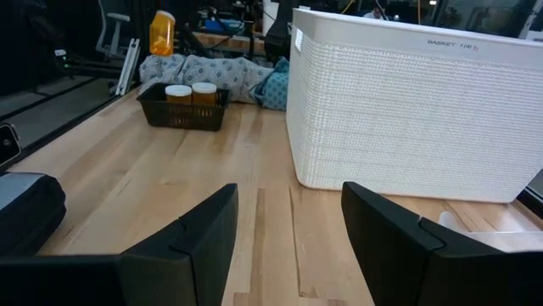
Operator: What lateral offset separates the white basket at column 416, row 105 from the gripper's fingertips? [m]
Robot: Just about 0.160 meters to the right.
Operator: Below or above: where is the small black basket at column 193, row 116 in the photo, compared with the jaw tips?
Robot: The small black basket at column 193, row 116 appears above the jaw tips in the photo.
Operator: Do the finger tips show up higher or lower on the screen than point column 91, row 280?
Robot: The finger tips are higher in the picture.
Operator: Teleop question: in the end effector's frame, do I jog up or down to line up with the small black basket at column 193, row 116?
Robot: It's down in the gripper's frame.
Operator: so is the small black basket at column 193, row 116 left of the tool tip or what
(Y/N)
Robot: Y
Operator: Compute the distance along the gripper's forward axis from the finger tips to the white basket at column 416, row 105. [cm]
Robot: That'd be 22.3 centimeters.
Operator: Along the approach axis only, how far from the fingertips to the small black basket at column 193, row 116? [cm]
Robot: 38.2 centimeters ahead.
